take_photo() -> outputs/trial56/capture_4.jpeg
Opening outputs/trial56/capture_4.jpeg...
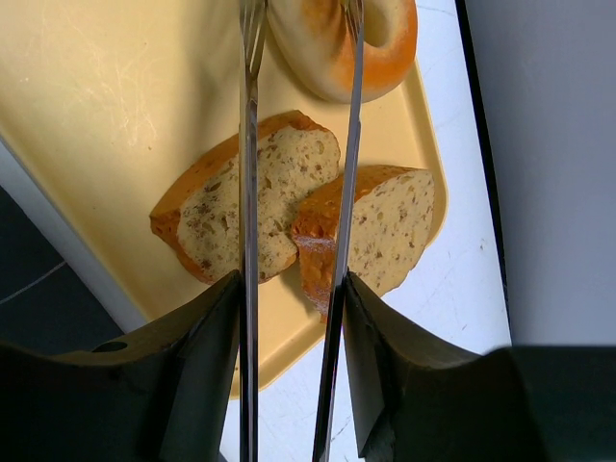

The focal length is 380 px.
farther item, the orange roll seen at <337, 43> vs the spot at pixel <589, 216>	spot at pixel <589, 216>
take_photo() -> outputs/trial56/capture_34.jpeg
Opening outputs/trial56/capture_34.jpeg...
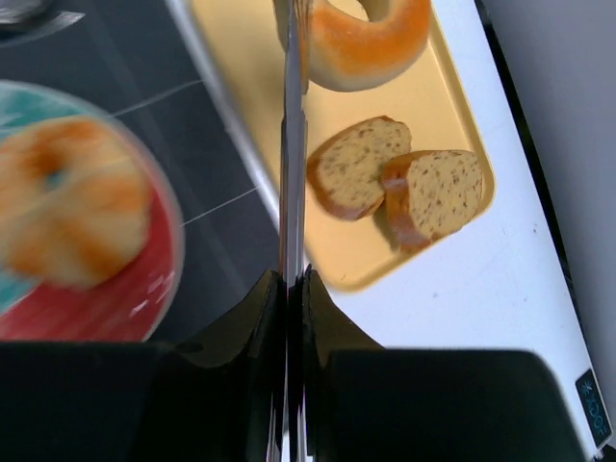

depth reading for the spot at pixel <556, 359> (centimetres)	46.1
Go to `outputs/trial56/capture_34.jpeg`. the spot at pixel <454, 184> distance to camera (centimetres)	34.8
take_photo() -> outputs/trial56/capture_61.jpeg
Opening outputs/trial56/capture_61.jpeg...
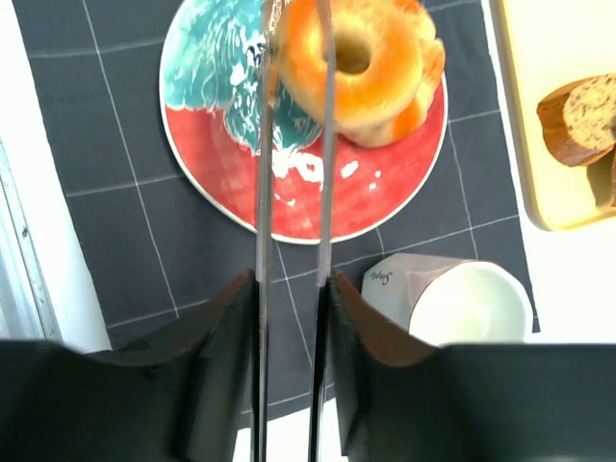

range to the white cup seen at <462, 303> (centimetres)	23.2
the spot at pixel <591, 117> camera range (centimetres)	33.7
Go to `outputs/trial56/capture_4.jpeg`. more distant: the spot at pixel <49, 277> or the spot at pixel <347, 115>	spot at pixel <347, 115>
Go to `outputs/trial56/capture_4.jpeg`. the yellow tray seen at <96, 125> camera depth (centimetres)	16.3
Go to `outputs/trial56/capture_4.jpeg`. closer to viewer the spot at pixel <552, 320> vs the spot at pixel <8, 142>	spot at pixel <8, 142>
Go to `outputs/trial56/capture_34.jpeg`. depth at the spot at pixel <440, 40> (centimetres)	36.9
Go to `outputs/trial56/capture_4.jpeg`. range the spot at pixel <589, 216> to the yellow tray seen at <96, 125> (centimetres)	35.8
